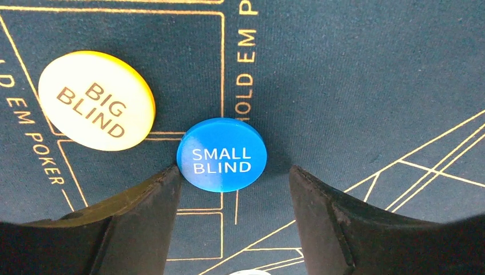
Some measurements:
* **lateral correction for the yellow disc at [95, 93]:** left
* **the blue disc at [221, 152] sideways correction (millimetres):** left: 6
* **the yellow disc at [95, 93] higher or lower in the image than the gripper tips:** higher
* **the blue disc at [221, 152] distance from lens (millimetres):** 130
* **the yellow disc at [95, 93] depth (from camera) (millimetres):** 110
